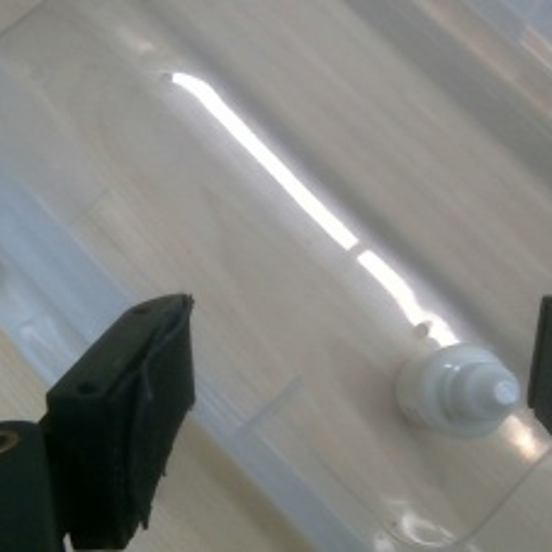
Query: will need to grip the small white nozzle-topped bottle located at (455,392), how wide is it
Result: 4.2 centimeters or so.
Query: Find the depth of the small white nozzle-topped bottle located at (455,392).
Result: It's 21.9 centimeters away.
